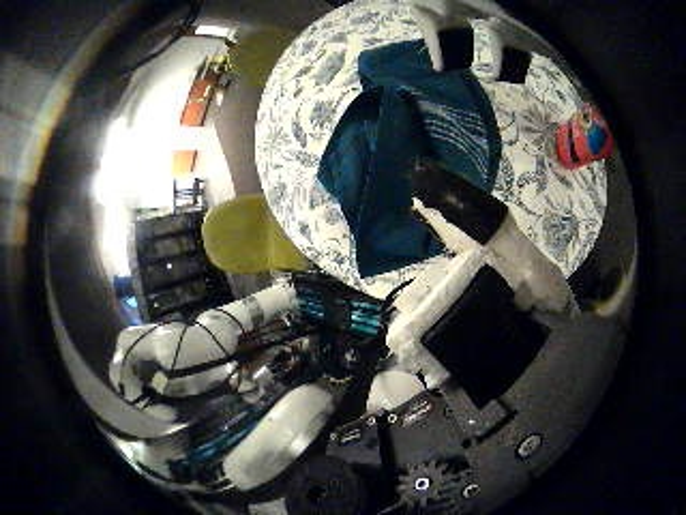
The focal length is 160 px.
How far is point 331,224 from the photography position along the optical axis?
33.1cm

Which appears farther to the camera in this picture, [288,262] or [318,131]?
[288,262]

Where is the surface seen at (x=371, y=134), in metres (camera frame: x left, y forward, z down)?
(-0.032, 0.149, -0.128)

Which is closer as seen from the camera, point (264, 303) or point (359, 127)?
point (359, 127)

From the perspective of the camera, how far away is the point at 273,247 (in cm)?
102.6

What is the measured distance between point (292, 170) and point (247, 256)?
748 millimetres

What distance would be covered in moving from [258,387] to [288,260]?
750mm

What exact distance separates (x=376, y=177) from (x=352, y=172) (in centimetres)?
5.6

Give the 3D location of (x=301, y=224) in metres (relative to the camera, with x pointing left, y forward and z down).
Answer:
(0.098, 0.379, -0.070)

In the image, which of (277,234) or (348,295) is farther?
(277,234)

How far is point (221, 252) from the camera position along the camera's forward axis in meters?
0.799

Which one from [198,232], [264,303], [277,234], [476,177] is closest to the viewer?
[476,177]

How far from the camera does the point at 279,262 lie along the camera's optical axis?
1.034 m

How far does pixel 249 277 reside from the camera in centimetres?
229.4

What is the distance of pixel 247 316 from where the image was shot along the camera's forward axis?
0.424 m

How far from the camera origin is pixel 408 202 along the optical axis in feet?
0.561

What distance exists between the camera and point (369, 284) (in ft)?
1.026

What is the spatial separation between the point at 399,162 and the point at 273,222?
3.287 feet

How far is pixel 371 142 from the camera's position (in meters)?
0.150

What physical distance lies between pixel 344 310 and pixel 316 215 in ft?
0.889

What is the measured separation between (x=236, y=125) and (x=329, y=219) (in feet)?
10.620

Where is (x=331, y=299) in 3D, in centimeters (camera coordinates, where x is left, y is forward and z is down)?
(3.2, 46.9, 13.4)

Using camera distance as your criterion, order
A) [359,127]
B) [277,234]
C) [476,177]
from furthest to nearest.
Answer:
1. [277,234]
2. [359,127]
3. [476,177]
